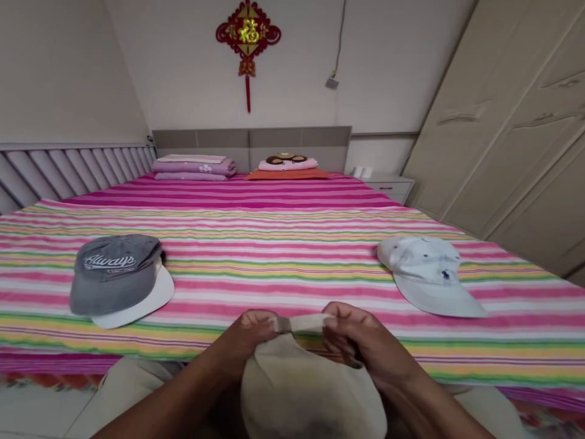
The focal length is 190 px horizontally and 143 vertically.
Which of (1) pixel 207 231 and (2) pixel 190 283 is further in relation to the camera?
(1) pixel 207 231

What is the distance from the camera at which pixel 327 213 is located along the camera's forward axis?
3.133 ft

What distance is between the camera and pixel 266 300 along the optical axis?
1.405 feet

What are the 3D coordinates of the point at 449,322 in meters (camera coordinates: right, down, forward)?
(0.312, 0.279, 0.448)

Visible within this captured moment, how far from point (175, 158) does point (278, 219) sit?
1334 millimetres

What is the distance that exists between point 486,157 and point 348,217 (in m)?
1.397

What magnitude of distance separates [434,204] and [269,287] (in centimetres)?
213.5

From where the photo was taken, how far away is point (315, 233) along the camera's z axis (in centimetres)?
74.6

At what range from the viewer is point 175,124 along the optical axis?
1792mm

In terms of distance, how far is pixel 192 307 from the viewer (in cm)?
39.1

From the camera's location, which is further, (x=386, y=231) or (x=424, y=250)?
(x=386, y=231)

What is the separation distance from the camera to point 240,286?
1.483 ft

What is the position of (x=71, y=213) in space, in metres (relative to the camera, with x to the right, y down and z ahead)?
(-1.119, -0.043, 0.789)

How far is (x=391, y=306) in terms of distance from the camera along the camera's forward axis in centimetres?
47.1

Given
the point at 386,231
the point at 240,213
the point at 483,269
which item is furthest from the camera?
the point at 240,213

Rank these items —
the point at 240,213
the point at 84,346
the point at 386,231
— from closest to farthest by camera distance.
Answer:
1. the point at 84,346
2. the point at 386,231
3. the point at 240,213

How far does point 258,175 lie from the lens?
1675mm

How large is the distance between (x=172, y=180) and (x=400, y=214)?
179.2cm

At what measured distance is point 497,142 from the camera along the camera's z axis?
150.9 cm

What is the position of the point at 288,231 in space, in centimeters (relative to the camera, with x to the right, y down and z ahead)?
(-2.1, 6.3, 74.2)

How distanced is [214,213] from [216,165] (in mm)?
939

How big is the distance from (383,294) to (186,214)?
84.4cm

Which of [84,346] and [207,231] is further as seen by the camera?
[207,231]
